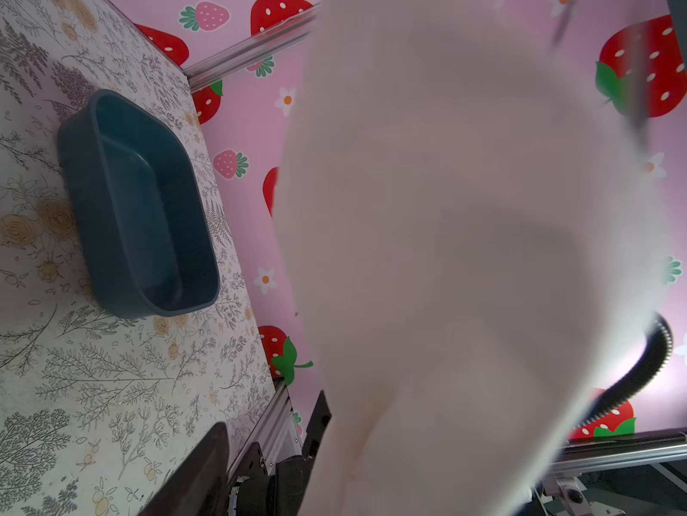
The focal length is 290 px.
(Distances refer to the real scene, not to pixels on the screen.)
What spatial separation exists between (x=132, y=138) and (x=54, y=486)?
369 millimetres

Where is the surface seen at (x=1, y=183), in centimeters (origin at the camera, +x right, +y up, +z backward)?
(-30.0, 6.2, -23.0)

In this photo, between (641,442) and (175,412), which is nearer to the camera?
(175,412)

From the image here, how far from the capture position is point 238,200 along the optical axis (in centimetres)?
70.3

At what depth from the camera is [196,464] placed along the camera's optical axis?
6.9 cm

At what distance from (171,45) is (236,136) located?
196 mm

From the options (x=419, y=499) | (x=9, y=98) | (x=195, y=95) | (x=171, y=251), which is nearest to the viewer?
(x=419, y=499)

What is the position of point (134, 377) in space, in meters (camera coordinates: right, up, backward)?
(-0.240, -0.128, -0.305)

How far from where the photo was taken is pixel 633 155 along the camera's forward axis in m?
0.617

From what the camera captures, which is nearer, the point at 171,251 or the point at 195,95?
the point at 171,251

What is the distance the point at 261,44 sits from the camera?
652 millimetres

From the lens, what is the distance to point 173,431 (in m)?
0.338

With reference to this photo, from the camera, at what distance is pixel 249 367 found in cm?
56.7

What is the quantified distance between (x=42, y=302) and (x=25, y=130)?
6.39 inches

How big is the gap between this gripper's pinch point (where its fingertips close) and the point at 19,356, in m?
0.282

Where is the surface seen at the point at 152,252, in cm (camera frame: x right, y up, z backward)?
(-26.6, 0.7, -37.9)

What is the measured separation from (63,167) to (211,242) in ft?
0.589

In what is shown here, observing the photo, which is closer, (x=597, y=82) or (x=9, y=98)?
(x=9, y=98)

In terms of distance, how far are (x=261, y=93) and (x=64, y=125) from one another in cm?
47.1

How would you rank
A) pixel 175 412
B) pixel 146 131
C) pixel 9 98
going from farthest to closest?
pixel 146 131 > pixel 175 412 > pixel 9 98

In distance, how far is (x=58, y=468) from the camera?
8.37 inches

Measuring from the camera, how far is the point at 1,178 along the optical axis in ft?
0.760

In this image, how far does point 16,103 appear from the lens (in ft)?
0.857

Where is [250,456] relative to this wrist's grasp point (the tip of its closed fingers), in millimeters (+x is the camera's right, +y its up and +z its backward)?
(-151, -262, -378)

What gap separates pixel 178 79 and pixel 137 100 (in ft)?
0.631

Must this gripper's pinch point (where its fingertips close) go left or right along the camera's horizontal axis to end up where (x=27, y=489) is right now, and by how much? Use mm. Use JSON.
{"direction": "left", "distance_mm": 232}

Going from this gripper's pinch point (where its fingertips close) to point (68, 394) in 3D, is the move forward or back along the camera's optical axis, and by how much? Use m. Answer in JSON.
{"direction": "forward", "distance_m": 0.144}
